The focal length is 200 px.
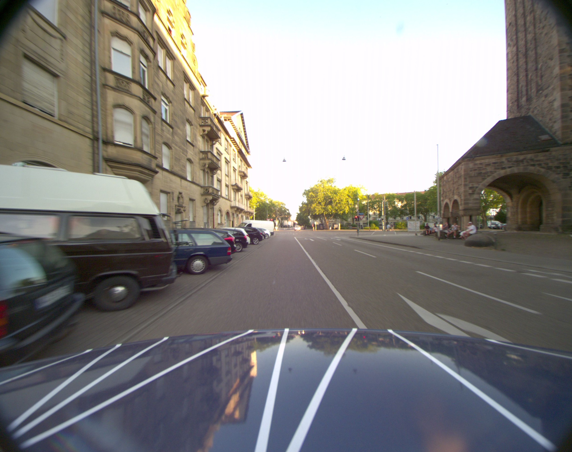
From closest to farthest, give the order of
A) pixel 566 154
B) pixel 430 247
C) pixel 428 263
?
pixel 428 263
pixel 430 247
pixel 566 154

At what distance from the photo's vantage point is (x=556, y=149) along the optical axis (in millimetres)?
14432

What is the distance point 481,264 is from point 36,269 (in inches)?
481

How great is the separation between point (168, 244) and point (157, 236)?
0.82 m

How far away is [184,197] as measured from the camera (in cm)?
1748

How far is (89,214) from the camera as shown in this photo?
11.4 feet

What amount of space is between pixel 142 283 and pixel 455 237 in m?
21.3

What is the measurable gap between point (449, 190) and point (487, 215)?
5529 centimetres

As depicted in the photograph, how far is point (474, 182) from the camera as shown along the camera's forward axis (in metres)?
16.4

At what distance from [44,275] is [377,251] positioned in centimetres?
1278

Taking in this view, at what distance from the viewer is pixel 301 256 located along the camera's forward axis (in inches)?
429

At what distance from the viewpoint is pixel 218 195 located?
23.2 meters

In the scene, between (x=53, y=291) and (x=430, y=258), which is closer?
(x=53, y=291)

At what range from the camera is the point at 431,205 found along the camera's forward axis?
213 feet

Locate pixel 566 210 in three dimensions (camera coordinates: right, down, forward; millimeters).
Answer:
(19900, -1288, 14311)

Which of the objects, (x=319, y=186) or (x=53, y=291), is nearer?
(x=53, y=291)

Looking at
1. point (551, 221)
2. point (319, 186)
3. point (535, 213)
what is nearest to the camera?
point (551, 221)

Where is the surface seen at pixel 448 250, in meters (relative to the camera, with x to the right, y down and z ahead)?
(9.56, 1.33, 11.86)

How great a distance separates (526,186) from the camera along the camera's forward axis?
1784cm

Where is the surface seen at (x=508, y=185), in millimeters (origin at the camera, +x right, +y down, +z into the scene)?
(21006, -4018, 19098)

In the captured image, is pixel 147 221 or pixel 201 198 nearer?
pixel 147 221

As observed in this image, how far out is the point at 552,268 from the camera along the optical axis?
22.9 ft

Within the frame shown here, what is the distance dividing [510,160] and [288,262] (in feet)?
64.1
